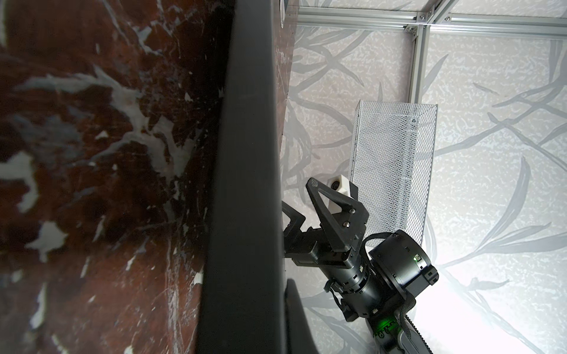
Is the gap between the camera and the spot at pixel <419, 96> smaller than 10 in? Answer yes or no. no
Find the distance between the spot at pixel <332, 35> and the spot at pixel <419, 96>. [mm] roughly 306 mm
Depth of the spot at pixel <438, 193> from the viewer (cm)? roughly 58.0 cm
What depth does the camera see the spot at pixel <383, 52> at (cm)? roughly 59.9 cm
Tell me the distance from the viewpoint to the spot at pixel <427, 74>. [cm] roughly 58.6 cm
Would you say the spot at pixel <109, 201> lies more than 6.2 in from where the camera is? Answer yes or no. no
